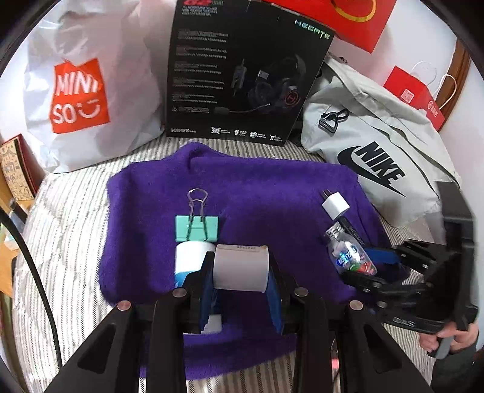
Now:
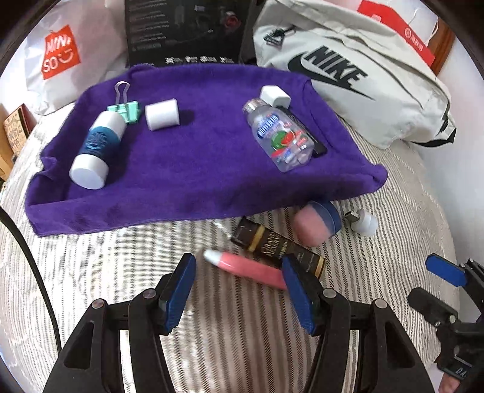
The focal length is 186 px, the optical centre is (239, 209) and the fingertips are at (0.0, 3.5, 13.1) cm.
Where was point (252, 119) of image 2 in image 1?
[333, 246]
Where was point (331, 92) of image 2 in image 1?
[372, 187]
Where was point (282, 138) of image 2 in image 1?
[358, 269]
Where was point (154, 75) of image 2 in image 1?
[218, 166]
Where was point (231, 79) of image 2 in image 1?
[295, 177]
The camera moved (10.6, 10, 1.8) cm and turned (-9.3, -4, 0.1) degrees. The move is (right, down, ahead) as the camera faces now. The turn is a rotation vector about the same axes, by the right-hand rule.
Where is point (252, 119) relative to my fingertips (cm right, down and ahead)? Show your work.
Match in image 1: (333, 246)
Lens distortion: too large to triangulate
Estimated depth ≈ 16.8 cm
Right of the camera ≈ 1.3 cm
Down from the camera ≈ -9.0 cm
Offset = (right, down, depth) - fingertips = (1.3, -9.0, 16.8) - (0.0, 3.5, 13.1) = (1.3, -12.5, 3.7) cm
Would the fingertips close on that exact spot? no
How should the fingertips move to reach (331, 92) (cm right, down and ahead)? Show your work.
Match in image 1: (372, 187)
Lens distortion: too large to triangulate
Estimated depth ≈ 21.4 cm
Right of the camera ≈ 14.0 cm
Down from the camera ≈ -17.8 cm
Offset = (right, down, depth) - fingertips = (14.0, -17.8, 21.4) - (0.0, 3.5, 13.1) = (14.0, -21.3, 8.3) cm
Would the fingertips close on that exact spot? no
